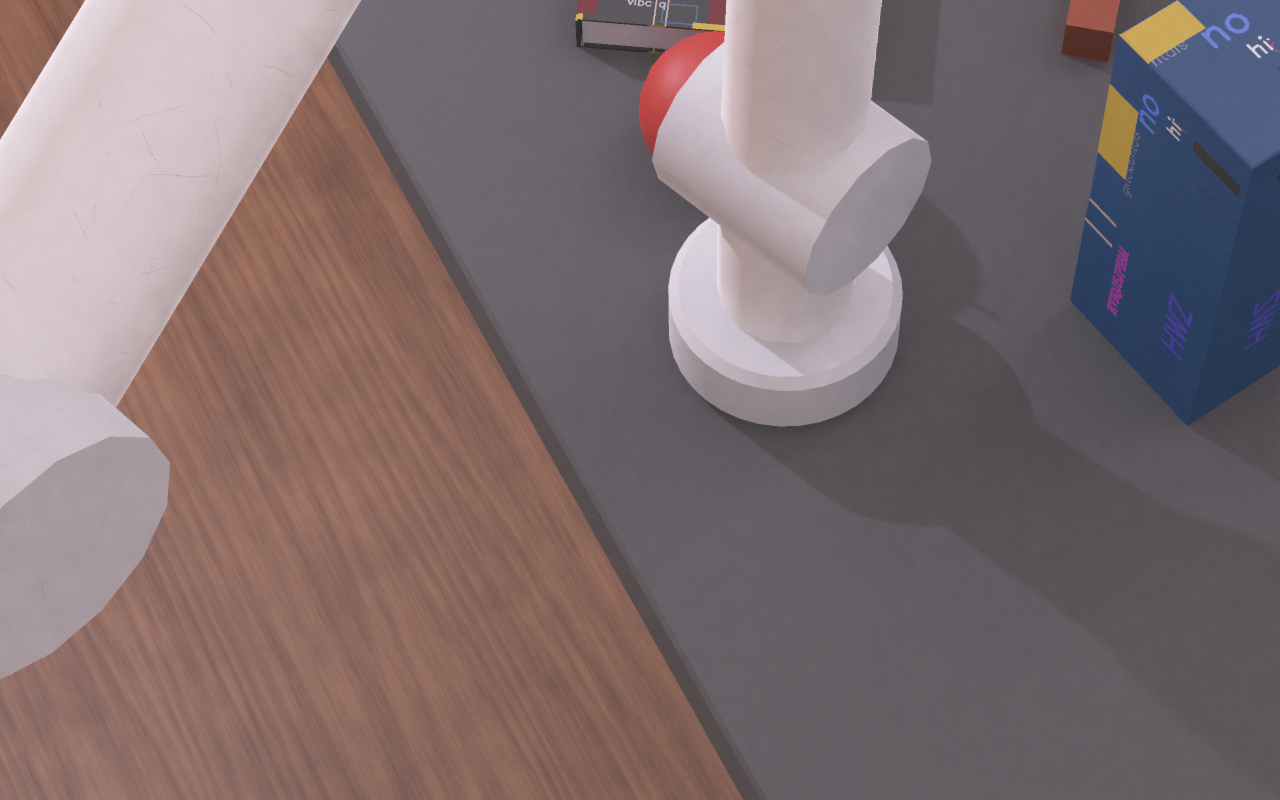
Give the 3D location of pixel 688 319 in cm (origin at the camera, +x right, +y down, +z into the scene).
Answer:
(1.9, -3.2, 129.8)

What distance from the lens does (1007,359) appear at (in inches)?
52.28

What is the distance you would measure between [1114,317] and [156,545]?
101.0 cm

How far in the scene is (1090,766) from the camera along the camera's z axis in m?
1.234

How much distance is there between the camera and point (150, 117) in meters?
0.747

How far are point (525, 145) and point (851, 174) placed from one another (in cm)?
23.6

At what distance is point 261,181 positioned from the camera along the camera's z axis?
2329mm

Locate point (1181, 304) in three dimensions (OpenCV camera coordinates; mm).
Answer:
(207, -37, 1259)

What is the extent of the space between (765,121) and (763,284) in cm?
10.2

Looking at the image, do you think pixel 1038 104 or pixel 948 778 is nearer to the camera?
pixel 948 778

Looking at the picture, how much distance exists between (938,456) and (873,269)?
7.9 cm

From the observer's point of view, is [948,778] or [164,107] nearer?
[164,107]

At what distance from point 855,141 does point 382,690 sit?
997 millimetres

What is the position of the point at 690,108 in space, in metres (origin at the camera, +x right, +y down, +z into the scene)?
(0.019, -0.107, 1.212)

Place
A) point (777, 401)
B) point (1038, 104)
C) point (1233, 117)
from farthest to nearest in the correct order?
point (1038, 104)
point (777, 401)
point (1233, 117)

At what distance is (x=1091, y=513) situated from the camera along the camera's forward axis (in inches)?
50.80

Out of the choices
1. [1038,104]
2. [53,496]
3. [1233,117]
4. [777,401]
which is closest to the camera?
[53,496]

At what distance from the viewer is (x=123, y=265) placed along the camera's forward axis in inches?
29.48

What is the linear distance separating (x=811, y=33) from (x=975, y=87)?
0.285 metres

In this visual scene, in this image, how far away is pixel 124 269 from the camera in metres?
0.749

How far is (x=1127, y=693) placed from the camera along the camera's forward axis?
1.250 meters

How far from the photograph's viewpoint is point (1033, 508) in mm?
1292
